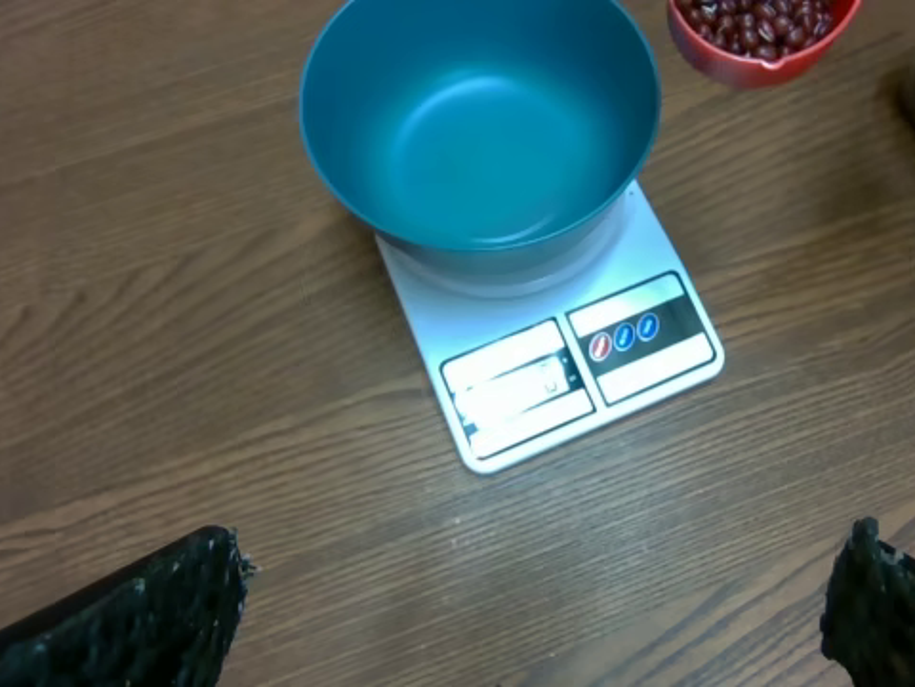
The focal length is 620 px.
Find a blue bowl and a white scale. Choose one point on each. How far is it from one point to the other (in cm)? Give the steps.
Blue bowl: pixel (481, 102), depth: about 35.1 cm
White scale: pixel (557, 346), depth: about 33.1 cm
Difference in the image plane: about 14.5 cm
Depth difference = 35.1 - 33.1 = 2.0 cm
Total distance = sqrt(difference in the image plane^2 + depth difference^2) = sqrt(14.5^2 + 2.0^2) = 14.6 cm
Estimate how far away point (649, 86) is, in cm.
29.0
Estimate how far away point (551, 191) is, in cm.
34.1
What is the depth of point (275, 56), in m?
0.415
